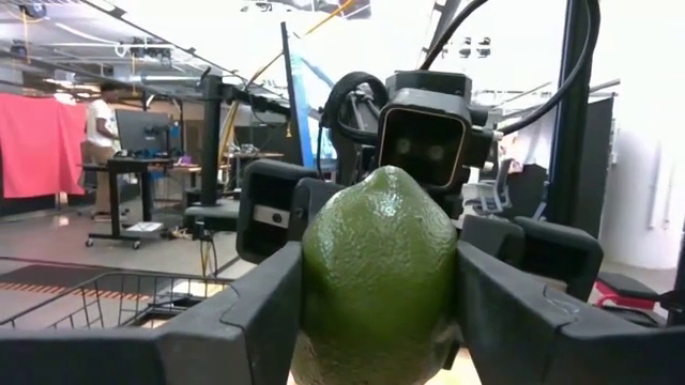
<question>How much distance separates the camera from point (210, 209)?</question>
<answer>1.04 metres</answer>
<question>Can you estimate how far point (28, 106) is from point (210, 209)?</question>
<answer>5.34 metres</answer>
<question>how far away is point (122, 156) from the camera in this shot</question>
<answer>3.75 metres</answer>
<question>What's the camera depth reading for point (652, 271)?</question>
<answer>3.53 metres</answer>
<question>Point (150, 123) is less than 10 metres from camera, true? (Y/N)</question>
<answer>Y</answer>
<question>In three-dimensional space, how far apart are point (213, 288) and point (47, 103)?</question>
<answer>5.65 metres</answer>
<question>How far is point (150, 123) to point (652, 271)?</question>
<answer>5.61 metres</answer>
